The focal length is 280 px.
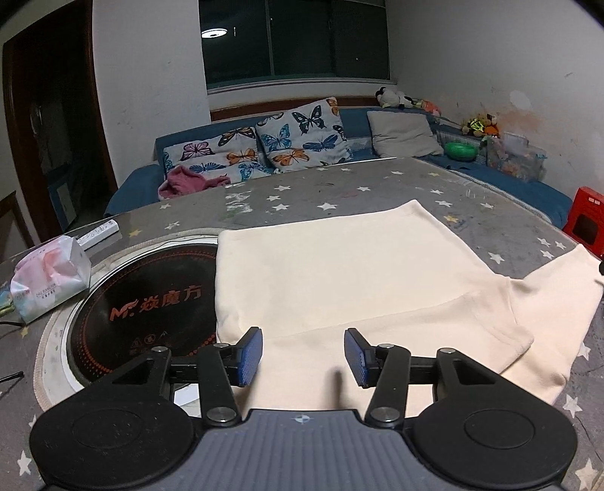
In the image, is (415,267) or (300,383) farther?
(415,267)

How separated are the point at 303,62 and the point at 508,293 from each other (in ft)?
9.68

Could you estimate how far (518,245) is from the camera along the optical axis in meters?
0.29

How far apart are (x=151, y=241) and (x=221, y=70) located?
2.51m

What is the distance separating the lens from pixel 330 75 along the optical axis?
245.2 centimetres

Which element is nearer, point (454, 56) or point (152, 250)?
point (152, 250)

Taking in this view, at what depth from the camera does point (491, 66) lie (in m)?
1.42

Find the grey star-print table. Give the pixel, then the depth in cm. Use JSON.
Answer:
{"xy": [378, 189], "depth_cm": 46.8}

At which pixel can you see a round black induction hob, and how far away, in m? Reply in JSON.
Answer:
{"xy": [144, 302], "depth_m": 0.265}

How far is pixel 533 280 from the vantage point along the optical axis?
20.1 cm

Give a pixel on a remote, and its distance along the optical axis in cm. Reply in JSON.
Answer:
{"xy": [100, 230], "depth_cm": 39.6}

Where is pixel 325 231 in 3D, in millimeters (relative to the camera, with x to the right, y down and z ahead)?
(27, -40, 339)

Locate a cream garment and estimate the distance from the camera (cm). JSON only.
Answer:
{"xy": [340, 280], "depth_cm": 26.3}

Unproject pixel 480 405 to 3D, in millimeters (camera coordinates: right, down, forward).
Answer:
(44, 35, 53)

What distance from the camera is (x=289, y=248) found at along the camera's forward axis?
12.42 inches

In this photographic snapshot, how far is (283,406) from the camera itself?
159mm

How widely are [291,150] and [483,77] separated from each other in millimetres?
1776

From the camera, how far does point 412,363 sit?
0.308 ft

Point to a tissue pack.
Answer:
(49,280)

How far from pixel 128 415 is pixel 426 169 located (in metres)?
0.67

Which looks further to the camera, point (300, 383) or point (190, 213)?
point (190, 213)

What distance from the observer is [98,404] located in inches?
1.94
